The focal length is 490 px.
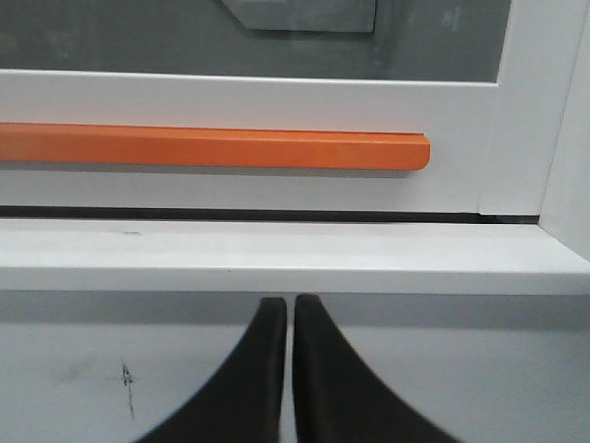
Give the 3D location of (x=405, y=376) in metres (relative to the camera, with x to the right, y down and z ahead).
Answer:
(0.088, 0.124, 0.400)

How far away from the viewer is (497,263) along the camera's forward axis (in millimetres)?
362

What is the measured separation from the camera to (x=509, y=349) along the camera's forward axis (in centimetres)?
39.5

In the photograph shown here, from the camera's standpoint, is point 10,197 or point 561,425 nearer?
point 10,197

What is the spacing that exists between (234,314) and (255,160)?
115 mm

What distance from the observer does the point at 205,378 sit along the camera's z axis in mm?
370

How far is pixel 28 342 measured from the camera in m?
0.362

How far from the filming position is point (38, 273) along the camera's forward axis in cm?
32.8

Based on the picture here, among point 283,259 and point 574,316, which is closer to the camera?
point 283,259

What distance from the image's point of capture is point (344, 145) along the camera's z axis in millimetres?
354

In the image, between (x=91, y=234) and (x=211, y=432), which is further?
(x=91, y=234)

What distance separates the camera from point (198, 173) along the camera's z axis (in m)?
0.369

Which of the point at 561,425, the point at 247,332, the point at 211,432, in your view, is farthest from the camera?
the point at 561,425

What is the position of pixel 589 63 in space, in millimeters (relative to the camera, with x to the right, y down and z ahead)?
(206, -111, 347)

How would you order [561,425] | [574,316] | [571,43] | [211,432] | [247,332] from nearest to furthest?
[211,432] < [247,332] < [571,43] < [574,316] < [561,425]

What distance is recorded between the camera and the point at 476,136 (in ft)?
1.236

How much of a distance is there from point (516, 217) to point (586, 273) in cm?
7.2

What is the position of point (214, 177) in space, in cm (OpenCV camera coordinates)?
(-6.1, -3.4, 37.1)

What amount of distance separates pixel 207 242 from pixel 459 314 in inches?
7.80

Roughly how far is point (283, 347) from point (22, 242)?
313 mm

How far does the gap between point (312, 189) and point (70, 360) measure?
22.4 cm

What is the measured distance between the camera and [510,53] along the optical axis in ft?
1.148

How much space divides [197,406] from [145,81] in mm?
313
